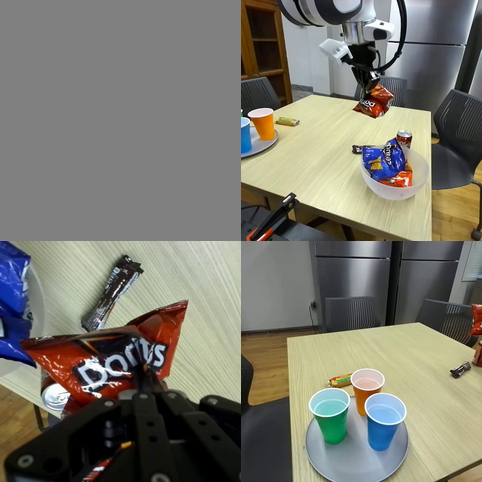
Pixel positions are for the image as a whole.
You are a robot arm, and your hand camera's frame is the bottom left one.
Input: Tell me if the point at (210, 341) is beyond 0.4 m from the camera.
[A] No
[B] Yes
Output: B
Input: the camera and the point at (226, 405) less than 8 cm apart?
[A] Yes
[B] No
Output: B
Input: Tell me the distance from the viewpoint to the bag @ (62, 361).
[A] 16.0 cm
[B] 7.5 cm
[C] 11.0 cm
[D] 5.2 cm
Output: A
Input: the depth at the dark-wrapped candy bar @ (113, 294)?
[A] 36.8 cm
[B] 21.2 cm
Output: A
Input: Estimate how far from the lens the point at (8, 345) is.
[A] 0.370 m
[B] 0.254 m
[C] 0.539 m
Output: B
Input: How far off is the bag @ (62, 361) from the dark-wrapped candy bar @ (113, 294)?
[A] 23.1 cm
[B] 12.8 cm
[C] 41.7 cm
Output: A
